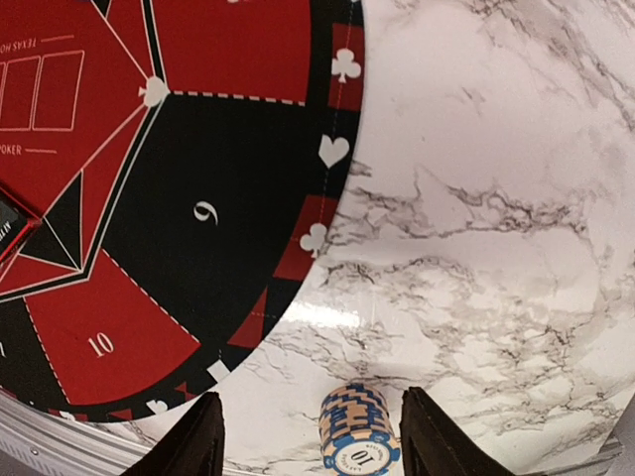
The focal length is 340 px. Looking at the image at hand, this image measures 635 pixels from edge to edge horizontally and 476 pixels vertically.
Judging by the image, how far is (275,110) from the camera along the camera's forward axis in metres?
0.150

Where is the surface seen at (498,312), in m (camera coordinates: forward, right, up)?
(0.173, 0.108, -0.044)

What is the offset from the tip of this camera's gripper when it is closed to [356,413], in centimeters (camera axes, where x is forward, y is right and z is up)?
(6.7, 2.3, -4.0)

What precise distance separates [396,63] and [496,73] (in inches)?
2.17

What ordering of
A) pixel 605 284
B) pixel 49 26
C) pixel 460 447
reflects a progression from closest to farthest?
pixel 460 447 → pixel 49 26 → pixel 605 284

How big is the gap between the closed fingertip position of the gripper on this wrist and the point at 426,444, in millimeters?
36

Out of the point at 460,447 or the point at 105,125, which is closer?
the point at 460,447

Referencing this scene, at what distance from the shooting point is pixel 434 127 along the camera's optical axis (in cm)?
15.3

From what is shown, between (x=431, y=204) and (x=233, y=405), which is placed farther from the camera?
(x=233, y=405)

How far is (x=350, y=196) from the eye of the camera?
16.0 centimetres

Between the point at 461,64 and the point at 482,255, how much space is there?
99mm

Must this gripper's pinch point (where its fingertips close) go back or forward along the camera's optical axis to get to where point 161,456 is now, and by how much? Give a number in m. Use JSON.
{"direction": "back", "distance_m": 0.035}

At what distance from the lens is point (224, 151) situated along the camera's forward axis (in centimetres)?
15.4

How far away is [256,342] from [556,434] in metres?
0.256

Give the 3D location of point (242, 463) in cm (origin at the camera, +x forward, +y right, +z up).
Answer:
(20.1, -4.7, -16.0)

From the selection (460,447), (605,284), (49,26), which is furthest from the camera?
(605,284)

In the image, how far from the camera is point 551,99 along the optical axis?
0.147m

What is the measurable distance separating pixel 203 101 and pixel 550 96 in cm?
18.4

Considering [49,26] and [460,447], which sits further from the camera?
[49,26]

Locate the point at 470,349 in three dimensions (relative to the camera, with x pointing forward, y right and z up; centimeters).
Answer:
(17.8, 9.4, -6.7)

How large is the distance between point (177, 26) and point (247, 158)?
0.079 m

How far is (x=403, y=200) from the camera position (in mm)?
160

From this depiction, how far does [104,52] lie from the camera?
143 mm

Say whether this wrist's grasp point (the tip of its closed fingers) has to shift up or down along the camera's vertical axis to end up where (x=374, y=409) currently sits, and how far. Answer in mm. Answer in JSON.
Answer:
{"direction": "down", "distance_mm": 41}

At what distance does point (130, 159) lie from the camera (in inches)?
6.12

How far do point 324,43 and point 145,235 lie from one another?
0.427 ft

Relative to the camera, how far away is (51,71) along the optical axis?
0.144m
